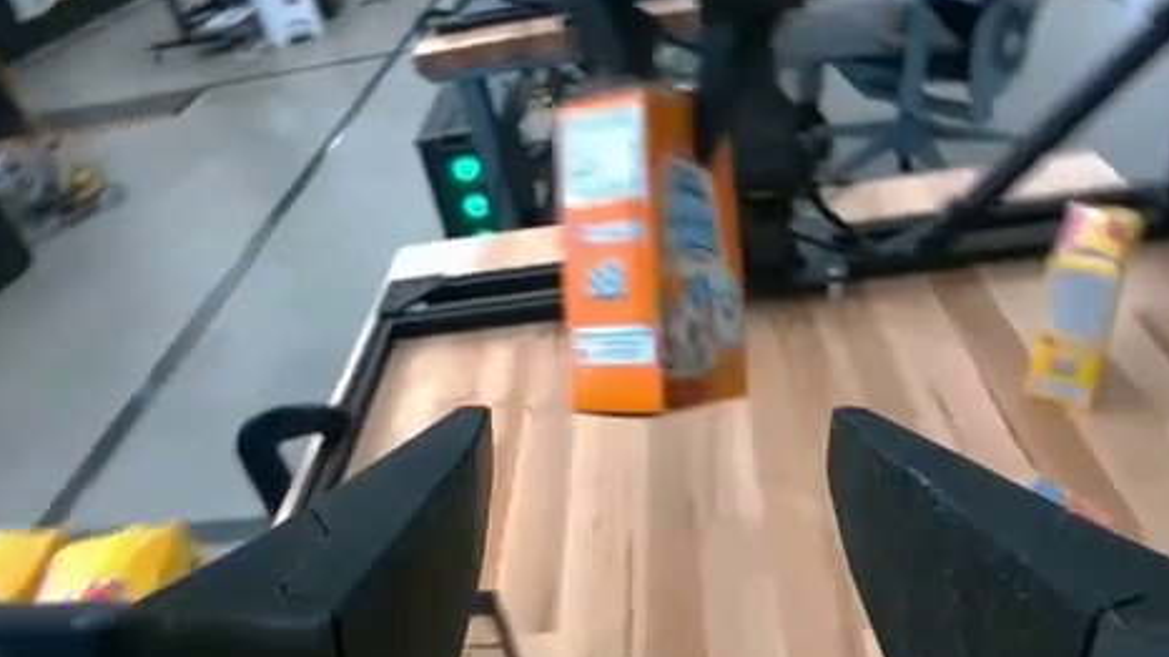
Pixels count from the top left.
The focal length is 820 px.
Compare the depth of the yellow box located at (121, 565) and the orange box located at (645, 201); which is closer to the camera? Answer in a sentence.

Of the yellow box located at (121, 565) and the orange box located at (645, 201), the camera is closer to the yellow box.

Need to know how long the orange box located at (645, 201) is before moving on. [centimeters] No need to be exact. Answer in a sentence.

The physical length of the orange box located at (645, 201) comes to roughly 12 centimeters.

